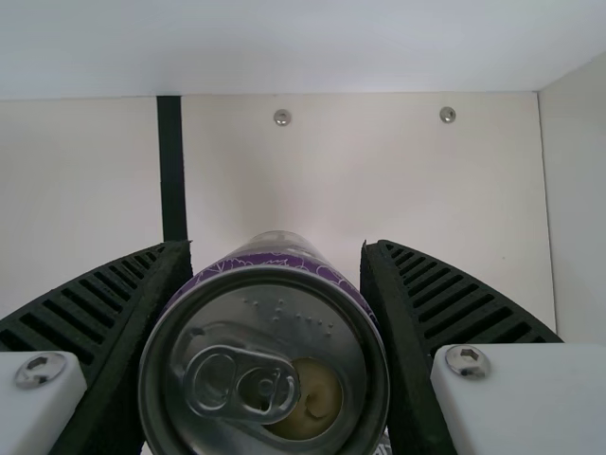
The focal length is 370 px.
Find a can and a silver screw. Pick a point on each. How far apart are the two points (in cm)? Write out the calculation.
Can: at (263, 360), depth ≈ 7.5 cm
Silver screw: at (466, 360), depth ≈ 6.4 cm
Gap across the image ≈ 3.7 cm
Depth gap = 7.5 − 6.4 = 1.1 cm
Distance = √(gap across the image² + depth gap²) = √(3.7² + 1.1²) = 3.9 cm
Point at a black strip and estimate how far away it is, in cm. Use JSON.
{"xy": [169, 104], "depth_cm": 29.1}
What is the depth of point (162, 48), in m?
0.223
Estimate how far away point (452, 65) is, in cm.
26.9
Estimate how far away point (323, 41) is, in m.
0.226
